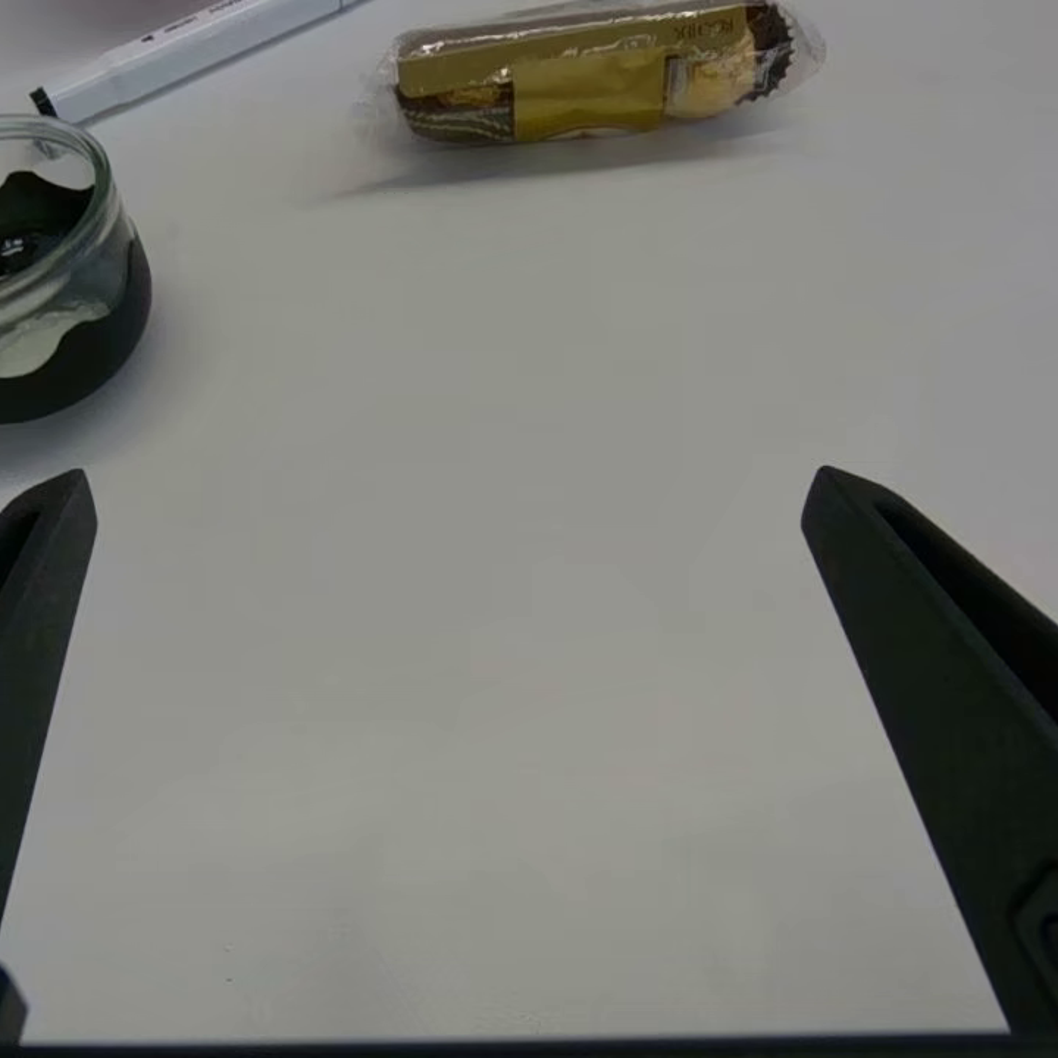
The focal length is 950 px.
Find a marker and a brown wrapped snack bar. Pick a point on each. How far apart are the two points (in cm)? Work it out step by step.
Marker: pixel (185, 56), depth ≈ 34.4 cm
Brown wrapped snack bar: pixel (591, 72), depth ≈ 27.1 cm
Gap in the image plane ≈ 13.9 cm
Depth gap = 34.4 − 27.1 = 7.3 cm
Straight-line distance = √(gap in the image plane² + depth gap²) = √(13.9² + 7.3²) = 15.7 cm
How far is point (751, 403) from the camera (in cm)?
23.4
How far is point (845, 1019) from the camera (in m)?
0.163
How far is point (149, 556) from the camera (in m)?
0.235
